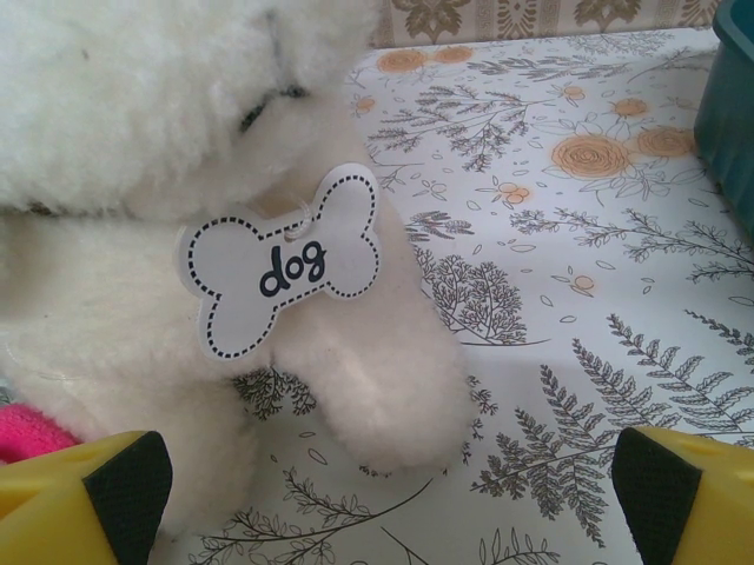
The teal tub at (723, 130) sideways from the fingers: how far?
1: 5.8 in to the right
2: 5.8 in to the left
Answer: 1
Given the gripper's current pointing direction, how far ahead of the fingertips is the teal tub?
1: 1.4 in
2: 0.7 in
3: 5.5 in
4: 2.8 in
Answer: 3
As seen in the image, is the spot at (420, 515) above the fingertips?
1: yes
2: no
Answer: 2
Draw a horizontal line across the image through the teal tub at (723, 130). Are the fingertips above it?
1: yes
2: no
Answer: 2
